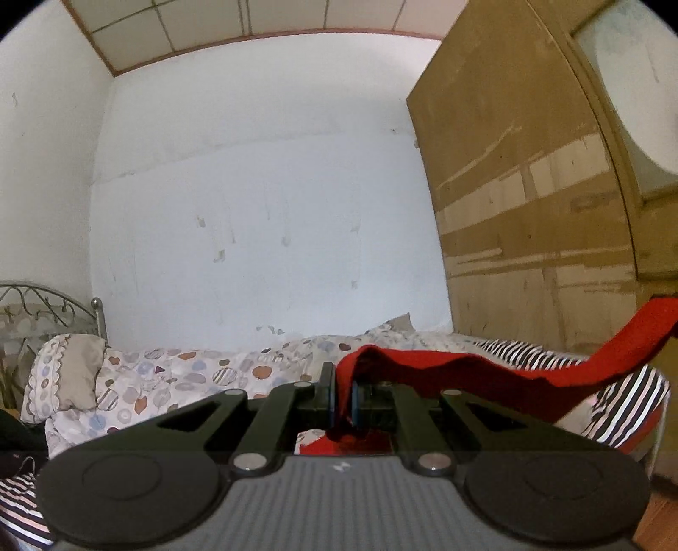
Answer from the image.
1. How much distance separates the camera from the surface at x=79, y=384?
Close to 2.1 feet.
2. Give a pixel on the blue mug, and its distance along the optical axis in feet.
I don't see a blue mug.
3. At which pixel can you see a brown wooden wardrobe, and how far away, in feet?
x=529, y=190, 3.3 feet
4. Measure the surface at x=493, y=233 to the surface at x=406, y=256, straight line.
About 2.0 feet.
